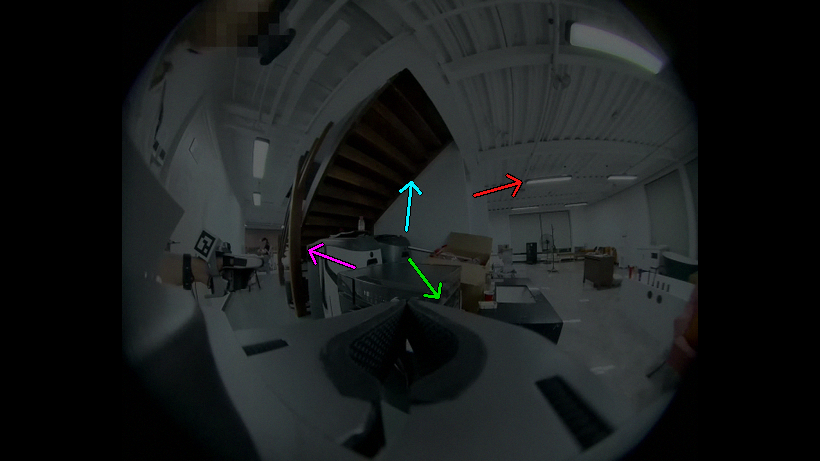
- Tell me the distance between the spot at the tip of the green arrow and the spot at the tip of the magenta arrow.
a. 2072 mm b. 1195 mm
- b. 1195 mm
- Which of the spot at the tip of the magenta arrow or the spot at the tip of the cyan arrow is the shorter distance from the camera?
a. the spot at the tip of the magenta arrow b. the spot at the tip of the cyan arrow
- a. the spot at the tip of the magenta arrow
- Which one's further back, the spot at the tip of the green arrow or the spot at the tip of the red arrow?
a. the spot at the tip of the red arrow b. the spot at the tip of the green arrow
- a. the spot at the tip of the red arrow
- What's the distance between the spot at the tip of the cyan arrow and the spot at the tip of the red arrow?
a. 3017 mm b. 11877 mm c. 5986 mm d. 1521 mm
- a. 3017 mm
